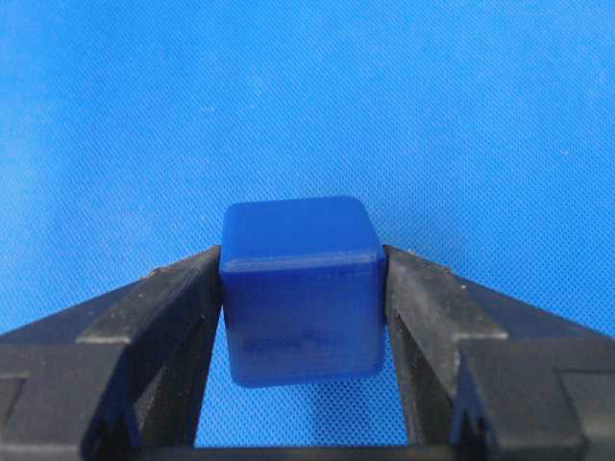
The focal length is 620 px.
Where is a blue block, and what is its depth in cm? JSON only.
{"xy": [304, 261], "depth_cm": 13.8}
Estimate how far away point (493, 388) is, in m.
0.079
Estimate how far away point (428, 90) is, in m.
0.220
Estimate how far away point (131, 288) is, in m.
0.121
